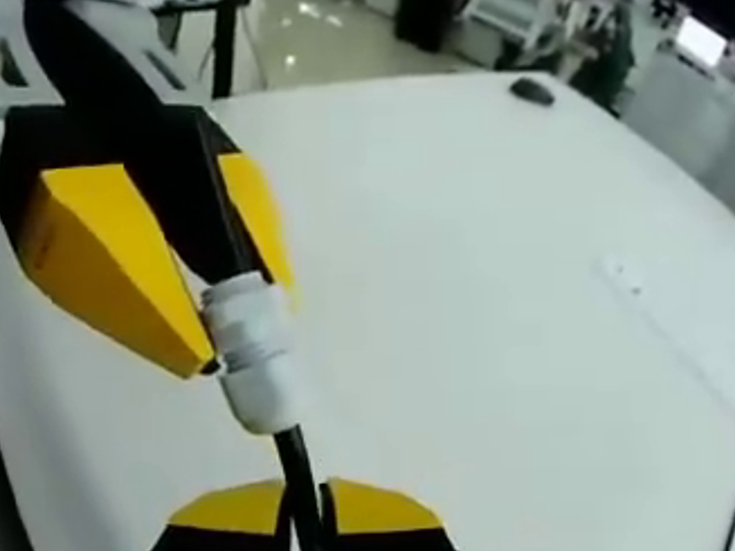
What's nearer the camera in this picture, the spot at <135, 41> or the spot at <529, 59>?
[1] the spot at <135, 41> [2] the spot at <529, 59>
1
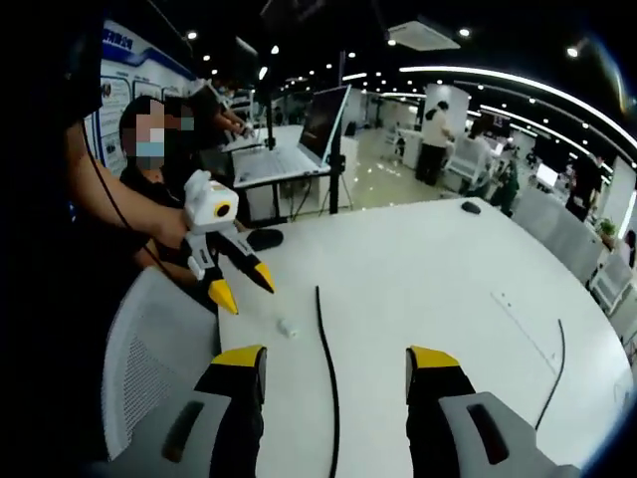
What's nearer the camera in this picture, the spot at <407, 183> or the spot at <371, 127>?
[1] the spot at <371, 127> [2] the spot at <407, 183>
2
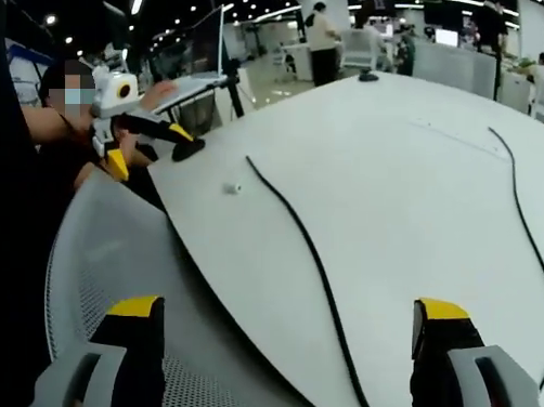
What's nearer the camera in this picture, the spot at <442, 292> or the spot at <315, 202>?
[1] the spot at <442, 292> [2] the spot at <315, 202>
1
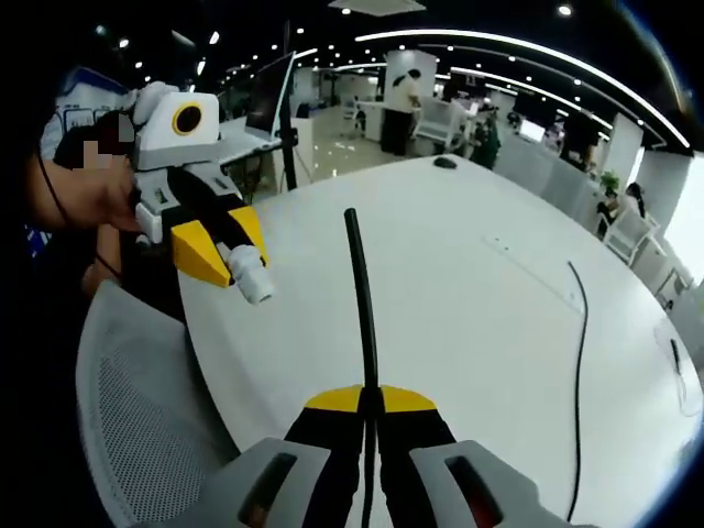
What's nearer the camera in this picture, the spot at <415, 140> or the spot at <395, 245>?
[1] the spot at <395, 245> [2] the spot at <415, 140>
1
